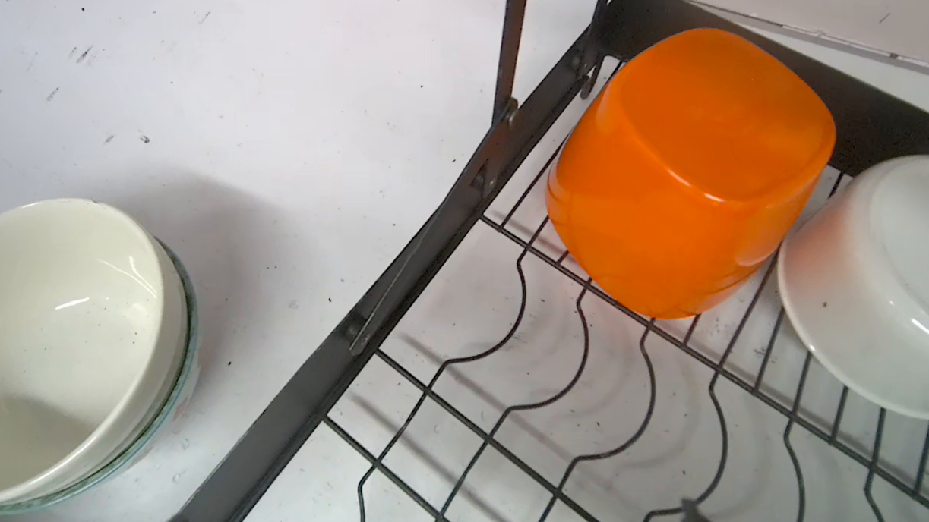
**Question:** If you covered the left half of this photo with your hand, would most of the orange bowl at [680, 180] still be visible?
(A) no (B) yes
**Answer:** (B)

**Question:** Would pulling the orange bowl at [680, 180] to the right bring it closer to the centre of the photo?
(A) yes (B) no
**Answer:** (B)

